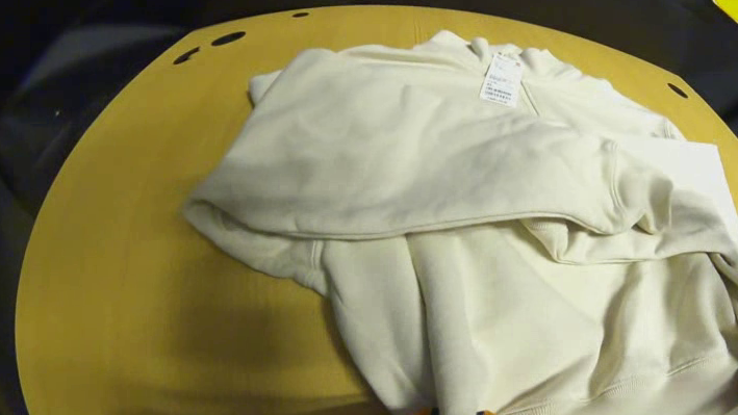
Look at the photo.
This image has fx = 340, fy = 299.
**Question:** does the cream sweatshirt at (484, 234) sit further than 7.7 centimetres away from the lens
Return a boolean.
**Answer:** True

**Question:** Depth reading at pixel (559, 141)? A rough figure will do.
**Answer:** 21 centimetres.

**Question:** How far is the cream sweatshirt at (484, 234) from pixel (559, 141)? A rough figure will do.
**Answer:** 11 centimetres.

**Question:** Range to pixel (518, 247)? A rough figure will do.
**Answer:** 19 centimetres.

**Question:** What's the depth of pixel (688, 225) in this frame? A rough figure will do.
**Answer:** 17 centimetres.

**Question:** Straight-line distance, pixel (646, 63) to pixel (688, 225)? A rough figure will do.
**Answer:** 60 centimetres.

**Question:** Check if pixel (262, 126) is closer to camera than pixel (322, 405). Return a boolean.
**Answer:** False

